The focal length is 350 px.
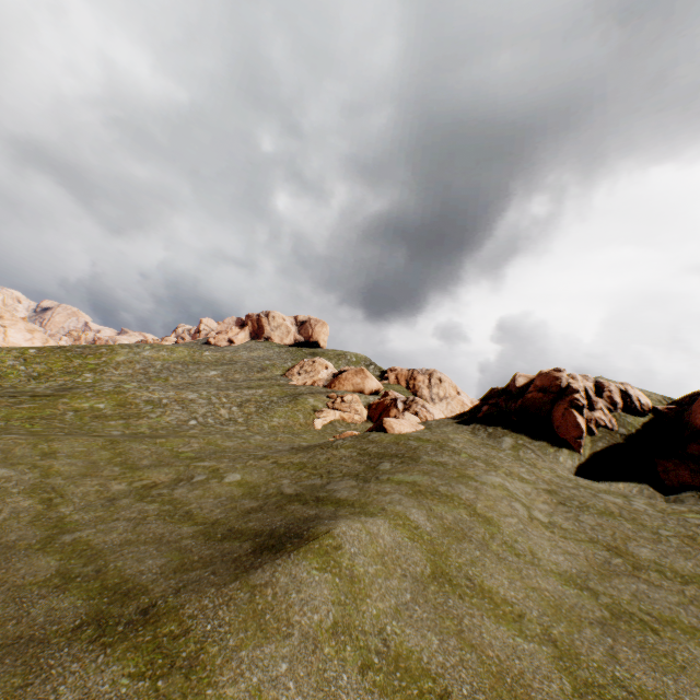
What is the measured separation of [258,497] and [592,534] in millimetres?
12422

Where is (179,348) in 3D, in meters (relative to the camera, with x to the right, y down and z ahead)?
(-37.20, -0.36, 76.56)

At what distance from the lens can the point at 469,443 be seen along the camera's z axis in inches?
838

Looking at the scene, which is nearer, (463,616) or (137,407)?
(463,616)

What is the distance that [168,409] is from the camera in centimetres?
3750

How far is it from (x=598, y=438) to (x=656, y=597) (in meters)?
14.8

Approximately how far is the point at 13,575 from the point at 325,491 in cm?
876

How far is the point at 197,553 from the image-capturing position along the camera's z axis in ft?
29.1

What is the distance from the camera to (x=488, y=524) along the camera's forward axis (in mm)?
11289

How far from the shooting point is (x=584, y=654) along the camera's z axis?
6879 mm

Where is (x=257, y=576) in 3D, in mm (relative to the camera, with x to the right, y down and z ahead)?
(-1835, 4506, 6949)

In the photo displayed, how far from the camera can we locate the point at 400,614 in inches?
275

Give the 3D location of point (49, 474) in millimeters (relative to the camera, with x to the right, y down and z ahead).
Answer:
(-13678, 5656, 15945)

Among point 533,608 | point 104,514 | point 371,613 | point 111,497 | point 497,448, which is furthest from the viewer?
point 497,448

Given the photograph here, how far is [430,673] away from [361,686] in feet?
4.15

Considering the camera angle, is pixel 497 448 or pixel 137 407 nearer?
pixel 497 448

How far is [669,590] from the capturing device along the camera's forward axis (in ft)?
30.8

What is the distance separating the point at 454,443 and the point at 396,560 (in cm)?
1337

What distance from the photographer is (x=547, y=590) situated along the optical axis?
8773 mm

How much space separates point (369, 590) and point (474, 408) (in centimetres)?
2426

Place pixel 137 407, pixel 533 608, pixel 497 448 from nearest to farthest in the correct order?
pixel 533 608 → pixel 497 448 → pixel 137 407

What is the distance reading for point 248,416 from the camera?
39344mm

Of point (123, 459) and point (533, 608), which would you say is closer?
point (533, 608)
